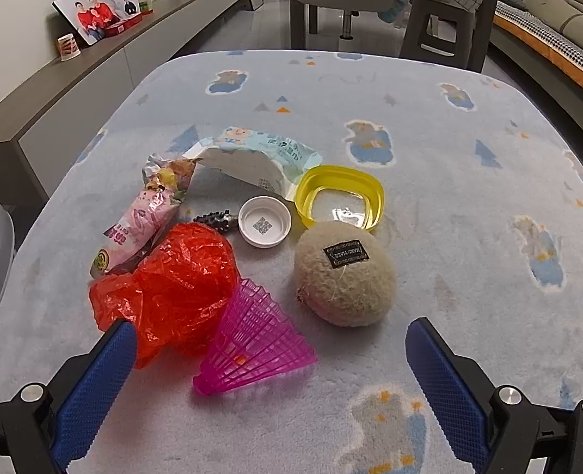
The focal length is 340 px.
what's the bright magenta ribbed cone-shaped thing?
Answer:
a plastic shuttlecock
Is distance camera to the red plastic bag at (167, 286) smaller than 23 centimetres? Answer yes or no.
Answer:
yes
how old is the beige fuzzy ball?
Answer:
Can't tell its age from a photo.
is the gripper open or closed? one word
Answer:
open
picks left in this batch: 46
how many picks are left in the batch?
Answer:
There are 46 picks left.
